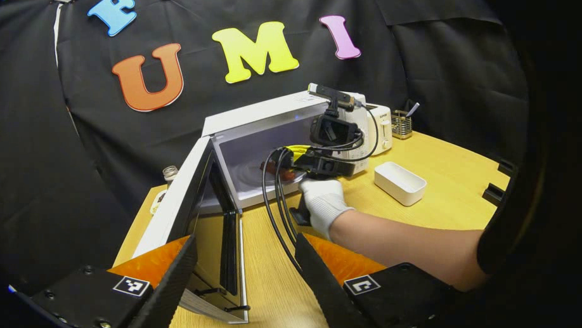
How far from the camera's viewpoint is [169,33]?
1.791ft

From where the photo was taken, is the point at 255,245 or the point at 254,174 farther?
the point at 254,174

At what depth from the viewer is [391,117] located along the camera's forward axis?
68.8cm

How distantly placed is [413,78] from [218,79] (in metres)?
1.059

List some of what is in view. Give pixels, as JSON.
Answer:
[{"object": "small wire holder", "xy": [401, 123]}, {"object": "table", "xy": [436, 172]}]

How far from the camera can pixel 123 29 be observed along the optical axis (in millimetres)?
434

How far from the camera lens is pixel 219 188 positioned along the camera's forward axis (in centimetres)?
39.8

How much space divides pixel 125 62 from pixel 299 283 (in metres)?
0.979

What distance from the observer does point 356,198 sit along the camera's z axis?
47.0 cm

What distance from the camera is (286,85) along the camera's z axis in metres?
0.831

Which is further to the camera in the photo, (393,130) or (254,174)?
(393,130)

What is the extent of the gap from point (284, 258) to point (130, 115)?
0.780 m

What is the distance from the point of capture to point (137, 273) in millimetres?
71

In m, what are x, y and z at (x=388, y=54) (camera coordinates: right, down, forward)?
(0.599, -0.675, 0.904)

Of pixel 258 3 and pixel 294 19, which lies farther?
pixel 294 19

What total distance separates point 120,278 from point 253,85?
2.782 ft

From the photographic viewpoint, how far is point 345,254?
117 millimetres

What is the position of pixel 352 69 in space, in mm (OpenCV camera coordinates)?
(339, -527, 897)
